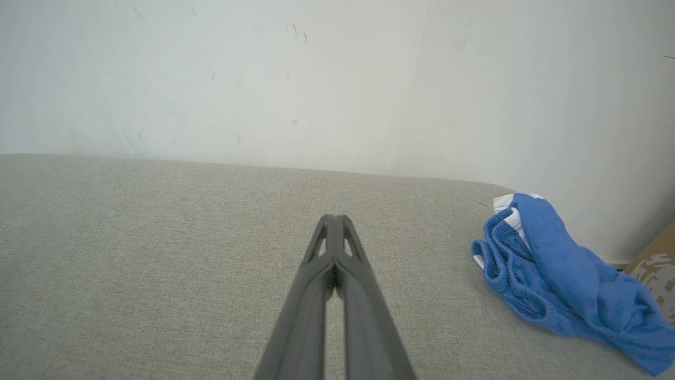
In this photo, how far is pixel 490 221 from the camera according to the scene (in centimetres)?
30.0

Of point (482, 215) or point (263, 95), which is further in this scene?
point (263, 95)

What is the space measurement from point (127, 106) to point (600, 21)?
896 millimetres

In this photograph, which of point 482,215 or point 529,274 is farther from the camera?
point 482,215

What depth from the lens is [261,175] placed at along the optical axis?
1.378ft

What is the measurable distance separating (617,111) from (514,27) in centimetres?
27.9

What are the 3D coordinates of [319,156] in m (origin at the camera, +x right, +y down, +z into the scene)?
(-0.035, -0.071, 0.575)

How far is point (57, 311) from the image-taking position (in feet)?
0.680

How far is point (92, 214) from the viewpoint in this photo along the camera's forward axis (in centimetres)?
30.8

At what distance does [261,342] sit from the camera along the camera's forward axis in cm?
20.2

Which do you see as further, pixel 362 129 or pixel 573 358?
pixel 362 129

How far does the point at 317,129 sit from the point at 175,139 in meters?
0.322

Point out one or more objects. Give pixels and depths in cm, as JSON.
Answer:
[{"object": "garment", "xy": [564, 279], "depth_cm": 22.2}]

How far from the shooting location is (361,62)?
18.22 inches

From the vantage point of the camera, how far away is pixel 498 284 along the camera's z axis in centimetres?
23.4

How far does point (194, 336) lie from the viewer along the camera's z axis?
202 millimetres

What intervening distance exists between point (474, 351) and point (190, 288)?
25.1cm

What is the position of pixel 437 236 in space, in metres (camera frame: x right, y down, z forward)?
(0.126, 0.058, 0.318)
